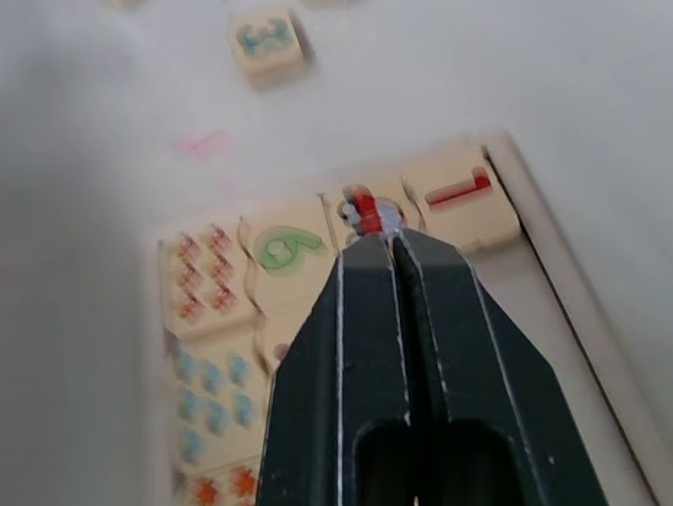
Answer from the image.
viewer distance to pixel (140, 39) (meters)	0.26
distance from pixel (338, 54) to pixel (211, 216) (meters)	0.09
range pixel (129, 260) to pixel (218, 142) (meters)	0.06
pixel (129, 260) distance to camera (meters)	0.20
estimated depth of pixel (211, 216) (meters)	0.20
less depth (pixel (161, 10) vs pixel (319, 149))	pixel (319, 149)
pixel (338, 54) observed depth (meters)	0.23
